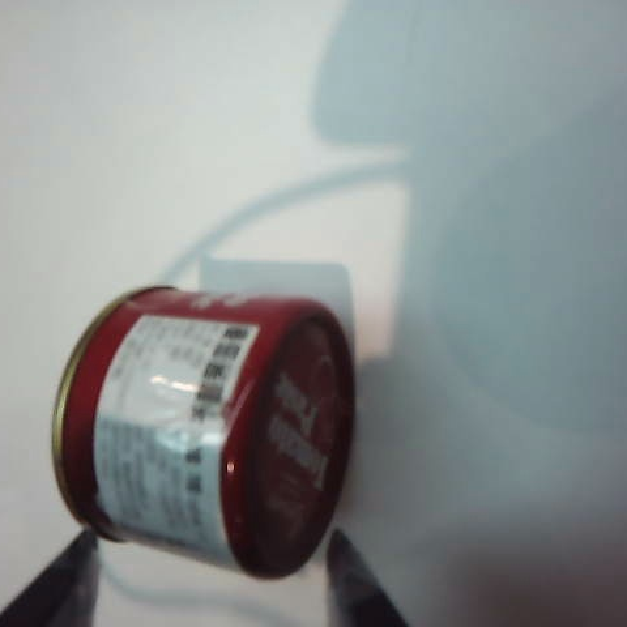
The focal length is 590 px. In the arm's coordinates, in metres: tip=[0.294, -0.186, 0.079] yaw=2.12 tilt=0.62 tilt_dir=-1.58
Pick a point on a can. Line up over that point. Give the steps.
Can: at (204, 405)
Going straight down, the gripper lands at: (211, 552)
Offset right in the picture ≈ -0.002 m
Offset up in the picture ≈ 0.024 m
Picture right, in the arm's axes = (cos(yaw), sin(yaw)) = (cos(2.12), sin(2.12)) = (-0.522, 0.853)
Picture up, in the arm's axes = (-sin(yaw), cos(yaw)) = (-0.853, -0.522)
Move = offset right × picture right + offset up × picture up = -0.002 × (-0.522, 0.853) + 0.024 × (-0.853, -0.522) = (-0.019, -0.014) m
Target = tip + move = (0.294, -0.186) + (-0.019, -0.014) = (0.275, -0.200) m
Distance to move = √((-0.019)² + (-0.014)²) = 0.024 m
Lined up before the move (within 0.02 m)? 0.024 ≥ 0.02, so no
